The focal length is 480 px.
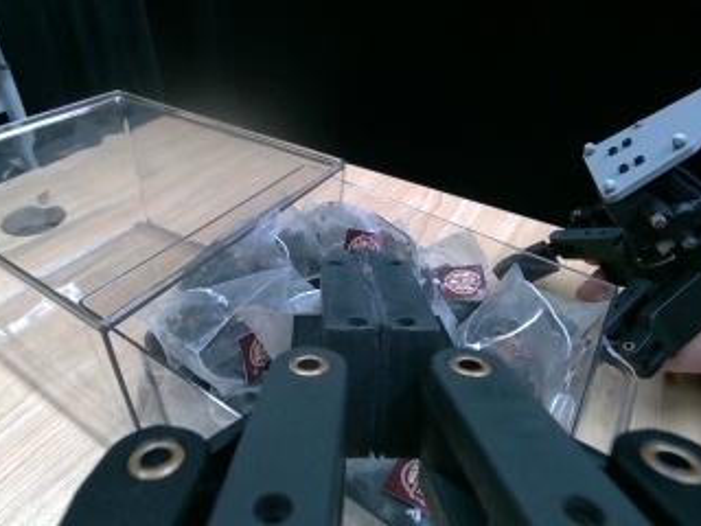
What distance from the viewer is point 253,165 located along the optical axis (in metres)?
0.285

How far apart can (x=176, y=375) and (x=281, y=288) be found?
5.0 cm

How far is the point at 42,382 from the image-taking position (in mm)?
234

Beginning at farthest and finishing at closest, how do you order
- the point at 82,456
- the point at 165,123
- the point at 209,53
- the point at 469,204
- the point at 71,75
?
1. the point at 71,75
2. the point at 209,53
3. the point at 469,204
4. the point at 165,123
5. the point at 82,456

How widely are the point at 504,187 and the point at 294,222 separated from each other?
681 mm

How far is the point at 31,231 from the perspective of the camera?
0.985 ft

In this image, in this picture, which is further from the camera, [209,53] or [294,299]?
[209,53]

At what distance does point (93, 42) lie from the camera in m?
1.838

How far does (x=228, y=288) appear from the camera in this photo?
0.172m

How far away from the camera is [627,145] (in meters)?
0.247

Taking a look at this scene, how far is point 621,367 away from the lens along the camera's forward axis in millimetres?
243

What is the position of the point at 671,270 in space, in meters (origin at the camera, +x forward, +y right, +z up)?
(0.252, 0.162, -0.004)

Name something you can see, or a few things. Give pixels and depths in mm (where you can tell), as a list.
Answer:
- clear plastic box (71,198)
- round gold emblem (463,283): 221 mm
- little mesh bags (224,314)

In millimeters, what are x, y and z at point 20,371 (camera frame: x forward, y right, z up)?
(249, -184, -60)

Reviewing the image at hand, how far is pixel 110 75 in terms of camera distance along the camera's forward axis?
195.4 centimetres

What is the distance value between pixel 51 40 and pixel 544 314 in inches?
83.74

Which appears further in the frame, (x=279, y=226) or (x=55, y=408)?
(x=55, y=408)

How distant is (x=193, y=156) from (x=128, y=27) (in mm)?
2059
